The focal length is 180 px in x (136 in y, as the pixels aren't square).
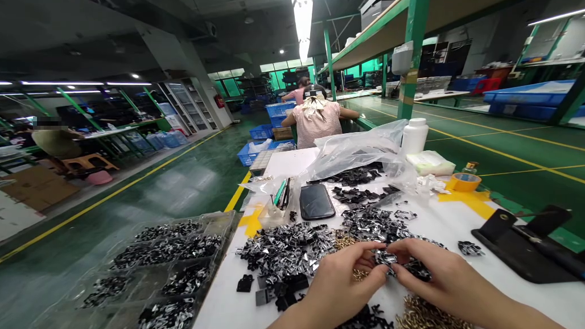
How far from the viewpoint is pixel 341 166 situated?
44.6cm

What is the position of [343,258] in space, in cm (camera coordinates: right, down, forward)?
(6.3, 15.4, 21.1)

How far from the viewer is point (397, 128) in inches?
26.13

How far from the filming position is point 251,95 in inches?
296.72

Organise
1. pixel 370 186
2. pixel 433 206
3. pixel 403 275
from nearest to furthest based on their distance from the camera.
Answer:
pixel 403 275 < pixel 433 206 < pixel 370 186

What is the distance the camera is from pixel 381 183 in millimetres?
527

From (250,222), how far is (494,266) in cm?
46.6

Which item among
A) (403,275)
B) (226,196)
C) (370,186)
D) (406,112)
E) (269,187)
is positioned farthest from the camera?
(226,196)

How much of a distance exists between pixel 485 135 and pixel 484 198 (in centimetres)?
57.9

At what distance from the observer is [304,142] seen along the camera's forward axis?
136.5 centimetres

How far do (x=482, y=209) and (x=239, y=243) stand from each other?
21.25 inches

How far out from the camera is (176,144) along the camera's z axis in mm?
4403

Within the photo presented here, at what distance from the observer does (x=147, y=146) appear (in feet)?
14.661

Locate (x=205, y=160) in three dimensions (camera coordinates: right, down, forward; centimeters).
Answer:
(-143.2, -7.3, 311.3)

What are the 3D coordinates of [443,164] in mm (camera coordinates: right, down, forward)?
(437, -1, 493)

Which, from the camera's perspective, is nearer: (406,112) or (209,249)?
(209,249)

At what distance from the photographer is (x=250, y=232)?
41.7 cm

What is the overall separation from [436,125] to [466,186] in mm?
772

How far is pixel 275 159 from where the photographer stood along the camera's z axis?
87.0 cm

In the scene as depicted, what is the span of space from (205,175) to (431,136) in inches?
101.57

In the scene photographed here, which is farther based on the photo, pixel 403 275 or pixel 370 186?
pixel 370 186

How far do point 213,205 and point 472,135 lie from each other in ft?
6.516

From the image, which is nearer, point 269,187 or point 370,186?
point 370,186
